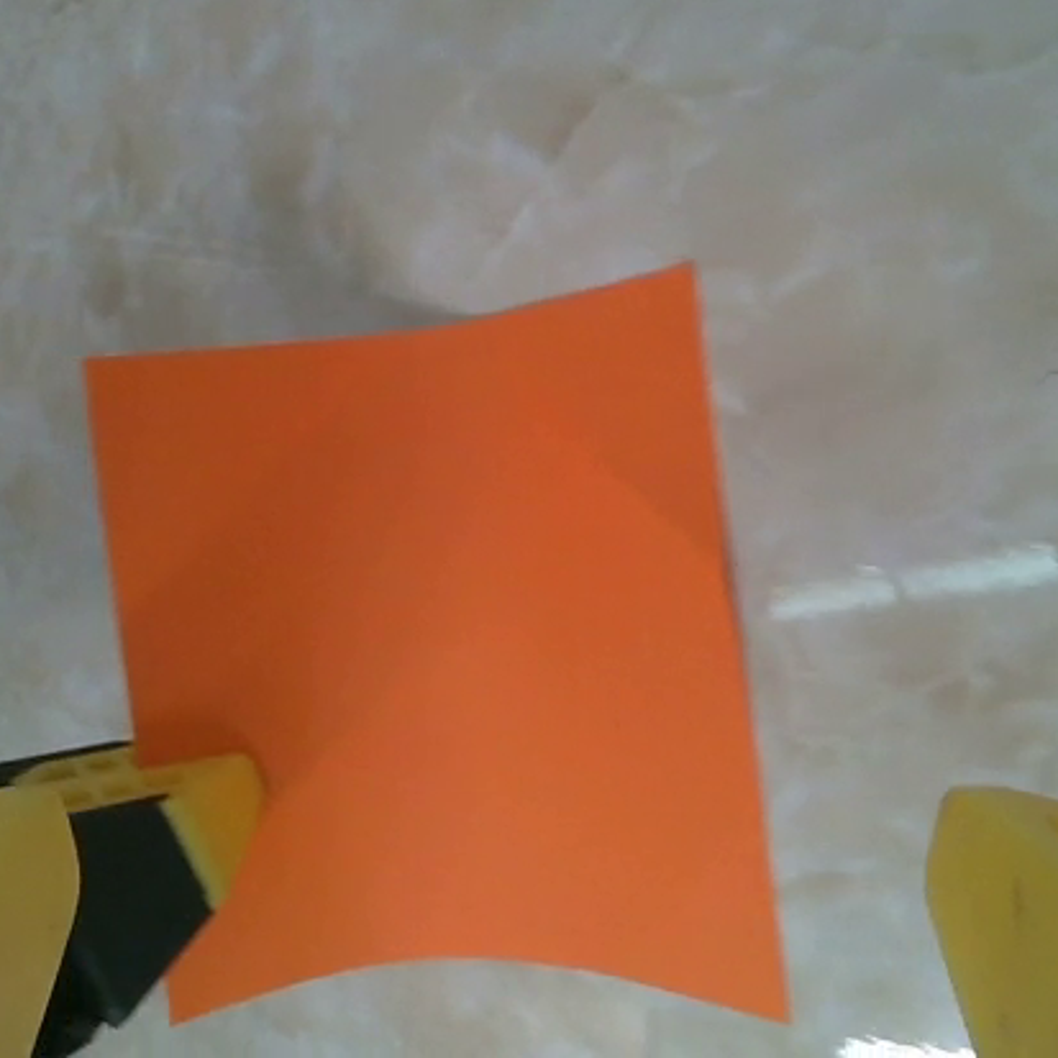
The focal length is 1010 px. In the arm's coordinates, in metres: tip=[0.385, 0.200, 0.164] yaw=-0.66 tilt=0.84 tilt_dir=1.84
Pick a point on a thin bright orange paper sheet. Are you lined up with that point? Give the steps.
Thin bright orange paper sheet: at (421, 559)
Spot straight below the gripper: (991, 626)
Offset right in the image ≈ -0.151 m
Offset up in the image ≈ 0.007 m
Image right, in the arm's axes = (cos(yaw), sin(yaw)) = (cos(-0.66), sin(-0.66)) = (0.790, -0.613)
Image up, in the arm's axes = (-sin(yaw), cos(yaw)) = (0.613, 0.790)
Move = offset right × image right + offset up × image up = -0.151 × (0.790, -0.613) + 0.007 × (0.613, 0.790) = (-0.115, 0.098) m
New position = tip + move = (0.385, 0.200) + (-0.115, 0.098) = (0.270, 0.298) m
Distance to move = √((-0.115)² + 0.098²) = 0.151 m
Lined up (within 0.02 m)? 0.151 ≥ 0.02, so no
